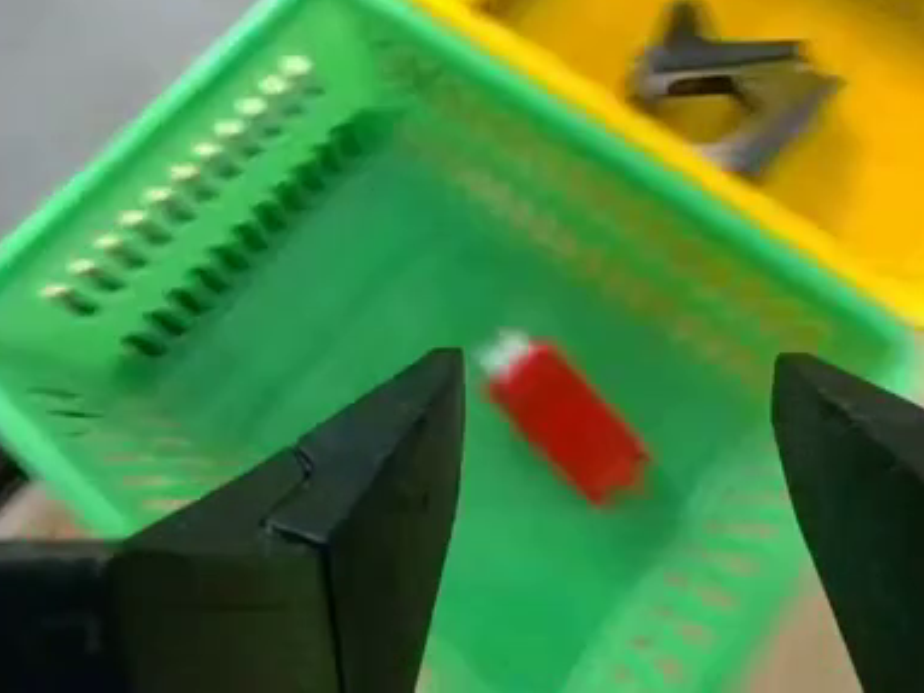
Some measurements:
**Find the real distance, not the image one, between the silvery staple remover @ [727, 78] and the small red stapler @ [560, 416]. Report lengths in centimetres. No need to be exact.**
Best guess: 10 centimetres.

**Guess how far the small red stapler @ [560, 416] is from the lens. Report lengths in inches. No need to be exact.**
The camera is 7 inches from the small red stapler @ [560, 416].

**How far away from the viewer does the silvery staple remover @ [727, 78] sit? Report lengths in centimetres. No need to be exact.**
Maybe 20 centimetres.

